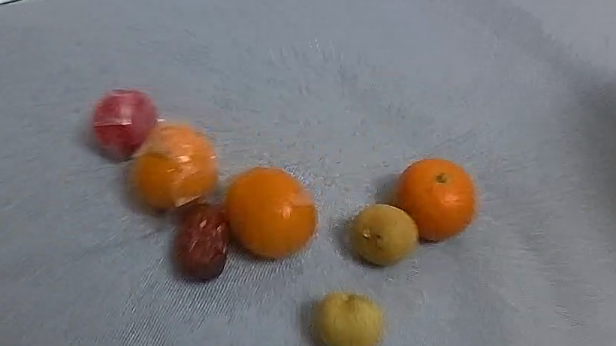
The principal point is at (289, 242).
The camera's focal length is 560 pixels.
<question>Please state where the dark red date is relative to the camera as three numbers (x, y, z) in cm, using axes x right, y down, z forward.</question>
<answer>(-2.8, 0.7, 22.4)</answer>
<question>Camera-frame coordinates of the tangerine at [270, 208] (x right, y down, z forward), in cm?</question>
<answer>(0.0, -0.8, 21.9)</answer>
